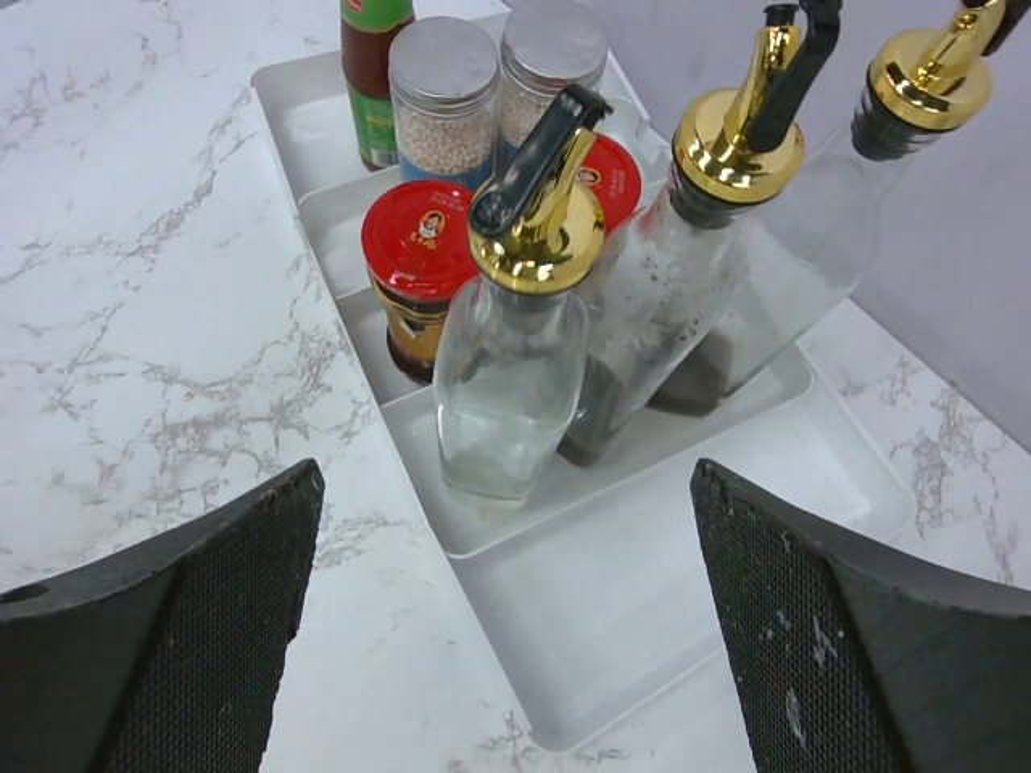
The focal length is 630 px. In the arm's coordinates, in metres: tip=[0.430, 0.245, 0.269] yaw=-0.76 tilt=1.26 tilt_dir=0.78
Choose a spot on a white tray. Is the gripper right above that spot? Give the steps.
White tray: pixel (585, 583)
Going straight down, the gripper lands at: (469, 581)
Error right in the picture ≈ 0.071 m
Error up in the picture ≈ -0.001 m
Picture right, in the arm's axes = (cos(yaw), sin(yaw)) = (cos(-0.76), sin(-0.76)) = (0.725, -0.689)
Picture up, in the arm's axes = (-sin(yaw), cos(yaw)) = (0.689, 0.725)
Move = error right × picture right + error up × picture up = 0.071 × (0.725, -0.689) + (-0.001) × (0.689, 0.725) = (0.051, -0.050) m
Goal = tip + move = (0.430, 0.245) + (0.051, -0.050) = (0.481, 0.195) m
Length of the move = √(0.051² + (-0.050)²) = 0.071 m
Lined up (within 0.02 m)? 0.071 ≥ 0.02, so no
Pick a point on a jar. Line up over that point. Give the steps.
Jar: pixel (445, 76)
Going straight down, the gripper lands at: (469, 581)
Error right in the picture ≈ -0.022 m
Error up in the picture ≈ 0.233 m
Picture right, in the arm's axes = (cos(yaw), sin(yaw)) = (cos(-0.76), sin(-0.76)) = (0.725, -0.689)
Picture up, in the arm's axes = (-sin(yaw), cos(yaw)) = (0.689, 0.725)
Move = error right × picture right + error up × picture up = -0.022 × (0.725, -0.689) + 0.233 × (0.689, 0.725) = (0.145, 0.184) m
Goal = tip + move = (0.430, 0.245) + (0.145, 0.184) = (0.575, 0.429) m
Length of the move = √(0.145² + 0.184²) = 0.234 m
Lined up before the move (within 0.02 m)? 0.234 ≥ 0.02, so no
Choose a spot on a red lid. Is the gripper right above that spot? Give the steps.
Red lid: pixel (416, 224)
Going straight down, the gripper lands at: (469, 581)
Error right in the picture ≈ -0.033 m
Error up in the picture ≈ 0.151 m
Picture right, in the arm's axes = (cos(yaw), sin(yaw)) = (cos(-0.76), sin(-0.76)) = (0.725, -0.689)
Picture up, in the arm's axes = (-sin(yaw), cos(yaw)) = (0.689, 0.725)
Move = error right × picture right + error up × picture up = -0.033 × (0.725, -0.689) + 0.151 × (0.689, 0.725) = (0.080, 0.132) m
Goal = tip + move = (0.430, 0.245) + (0.080, 0.132) = (0.510, 0.377) m
Length of the move = √(0.080² + 0.132²) = 0.154 m
Lined up (within 0.02 m)? 0.154 ≥ 0.02, so no
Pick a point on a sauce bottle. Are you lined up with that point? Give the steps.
Sauce bottle: pixel (371, 23)
Going straight down, the gripper lands at: (469, 581)
Error right in the picture ≈ -0.065 m
Error up in the picture ≈ 0.291 m
Picture right, in the arm's axes = (cos(yaw), sin(yaw)) = (cos(-0.76), sin(-0.76)) = (0.725, -0.689)
Picture up, in the arm's axes = (-sin(yaw), cos(yaw)) = (0.689, 0.725)
Move = error right × picture right + error up × picture up = -0.065 × (0.725, -0.689) + 0.291 × (0.689, 0.725) = (0.153, 0.256) m
Goal = tip + move = (0.430, 0.245) + (0.153, 0.256) = (0.583, 0.501) m
Length of the move = √(0.153² + 0.256²) = 0.298 m
Lined up (within 0.02 m)? 0.298 ≥ 0.02, so no
